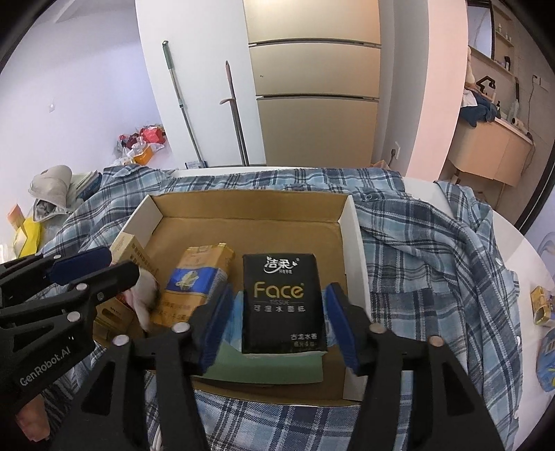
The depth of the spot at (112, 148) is 2005 millimeters.
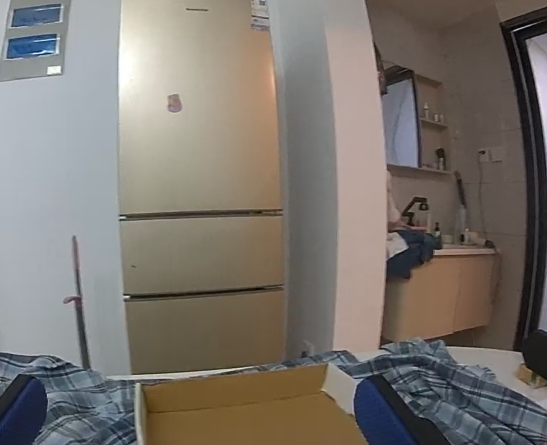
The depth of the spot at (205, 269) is 1121 millimeters.
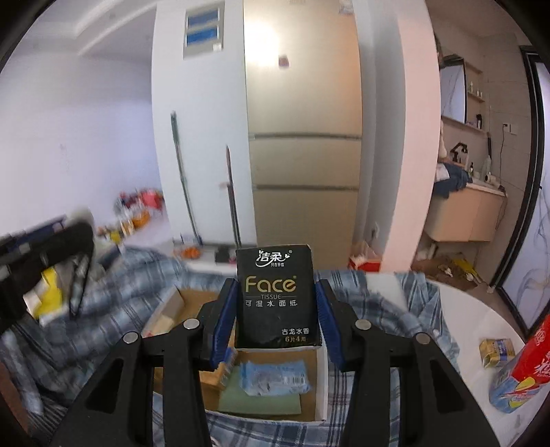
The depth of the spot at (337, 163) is 890 millimeters.
